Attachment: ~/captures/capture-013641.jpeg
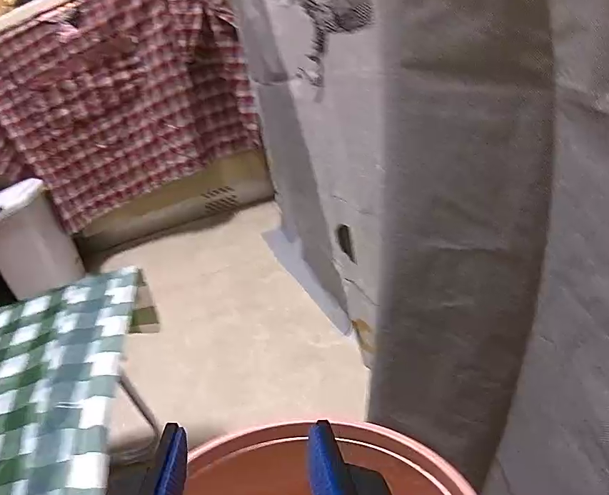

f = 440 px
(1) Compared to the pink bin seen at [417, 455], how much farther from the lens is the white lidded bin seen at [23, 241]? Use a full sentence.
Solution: From the viewpoint, the white lidded bin seen at [23, 241] is farther than the pink bin seen at [417, 455] by approximately 68.4 cm.
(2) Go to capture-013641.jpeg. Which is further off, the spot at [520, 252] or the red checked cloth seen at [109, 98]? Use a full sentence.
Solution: Depth comparison of the spot at [520, 252] and the red checked cloth seen at [109, 98]: the farther is the red checked cloth seen at [109, 98].
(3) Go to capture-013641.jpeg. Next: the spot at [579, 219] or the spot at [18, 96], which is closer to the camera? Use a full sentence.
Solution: Looking at the spot at [579, 219] and the spot at [18, 96], the camera sits closer to the spot at [579, 219].
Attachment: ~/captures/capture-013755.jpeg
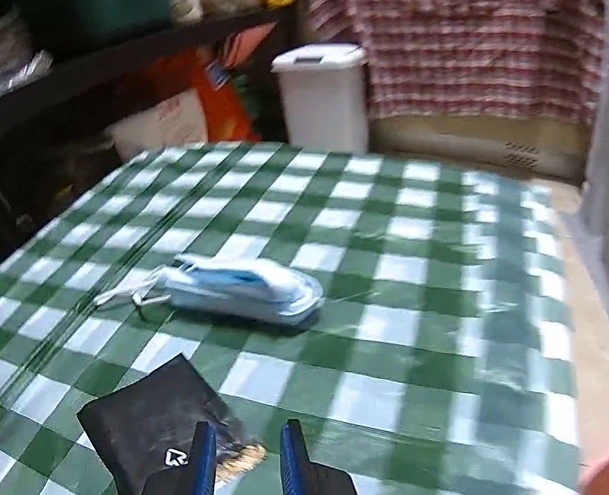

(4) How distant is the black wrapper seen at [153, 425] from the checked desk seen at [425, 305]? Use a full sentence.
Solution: The distance of the checked desk seen at [425, 305] from the black wrapper seen at [153, 425] is about 17.6 cm.
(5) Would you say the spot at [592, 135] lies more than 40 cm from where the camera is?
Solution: yes
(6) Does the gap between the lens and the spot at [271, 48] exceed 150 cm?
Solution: no
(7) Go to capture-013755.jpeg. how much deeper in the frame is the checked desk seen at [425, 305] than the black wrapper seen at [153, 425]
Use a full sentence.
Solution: Depth-wise, the checked desk seen at [425, 305] exceeds the black wrapper seen at [153, 425] by 6.7 cm.
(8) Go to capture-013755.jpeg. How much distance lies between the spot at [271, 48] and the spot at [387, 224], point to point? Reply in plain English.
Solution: Straight-line distance, the spot at [271, 48] to the spot at [387, 224]: 91.9 cm.
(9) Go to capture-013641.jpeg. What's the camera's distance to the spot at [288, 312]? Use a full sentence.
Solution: From where the picture was taken, the spot at [288, 312] is about 88.8 cm away.
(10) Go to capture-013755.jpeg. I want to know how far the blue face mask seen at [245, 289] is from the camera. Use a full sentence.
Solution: The blue face mask seen at [245, 289] is at a depth of 24.8 cm.
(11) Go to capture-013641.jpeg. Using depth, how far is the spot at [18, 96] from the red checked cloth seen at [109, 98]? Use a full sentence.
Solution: The Euclidean distance from the spot at [18, 96] to the red checked cloth seen at [109, 98] measures 26.5 cm.
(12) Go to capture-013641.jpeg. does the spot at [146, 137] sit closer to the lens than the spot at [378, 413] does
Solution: no
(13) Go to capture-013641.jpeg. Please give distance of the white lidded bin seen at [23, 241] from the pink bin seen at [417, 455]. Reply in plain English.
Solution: Straight-line distance, the white lidded bin seen at [23, 241] to the pink bin seen at [417, 455]: 104.9 cm.
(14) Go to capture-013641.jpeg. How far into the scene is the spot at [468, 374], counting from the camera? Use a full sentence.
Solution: In camera coordinates, the spot at [468, 374] has a depth of 31.0 cm.
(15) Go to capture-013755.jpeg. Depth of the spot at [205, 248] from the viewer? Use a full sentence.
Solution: Looking through the camera, the spot at [205, 248] is about 33.9 cm away.
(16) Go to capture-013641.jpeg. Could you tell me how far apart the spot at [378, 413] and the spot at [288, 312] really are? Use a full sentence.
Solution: The straight-line distance between the spot at [378, 413] and the spot at [288, 312] is 49.0 cm.
